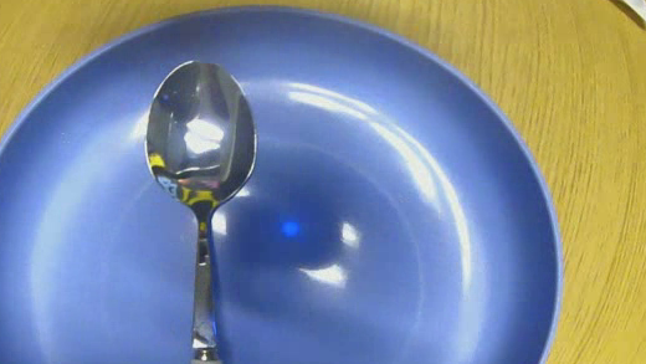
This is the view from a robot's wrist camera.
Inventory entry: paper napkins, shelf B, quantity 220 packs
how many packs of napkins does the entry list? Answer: The entry lists 220 packs.
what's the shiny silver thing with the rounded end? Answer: It's a metal spoon.
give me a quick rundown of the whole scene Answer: A shiny metal spoon is lying on a round blue plate, with its bowl toward the top of the view. The plate is on a wood-grain surface and shows several bright reflections, plus a small bright blue spot near the middle.
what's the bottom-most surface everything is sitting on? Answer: It's a light, yellowish-brown wood-grain surface.
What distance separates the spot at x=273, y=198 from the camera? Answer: Around 12.6 centimeters.
